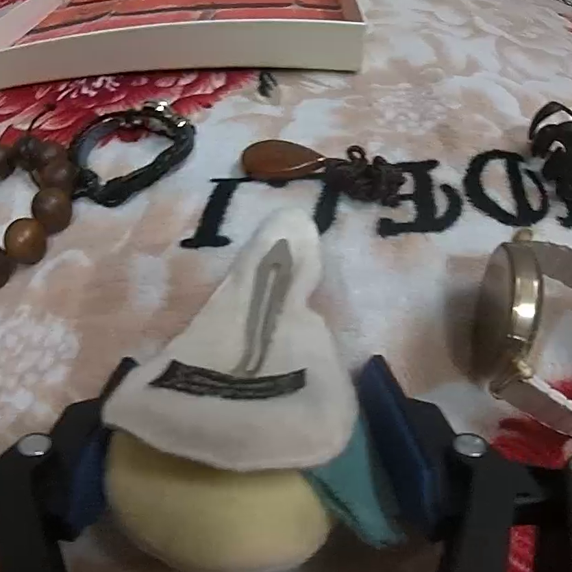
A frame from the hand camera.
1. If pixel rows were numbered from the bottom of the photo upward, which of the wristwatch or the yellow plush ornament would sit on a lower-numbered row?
The yellow plush ornament.
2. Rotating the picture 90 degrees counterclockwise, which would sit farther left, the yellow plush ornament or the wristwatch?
The wristwatch.
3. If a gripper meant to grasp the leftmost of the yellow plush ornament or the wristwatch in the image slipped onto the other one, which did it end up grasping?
The wristwatch.
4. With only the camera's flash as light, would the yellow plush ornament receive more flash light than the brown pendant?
Yes.
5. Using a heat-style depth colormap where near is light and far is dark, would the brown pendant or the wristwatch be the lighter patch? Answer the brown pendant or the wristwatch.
The wristwatch.
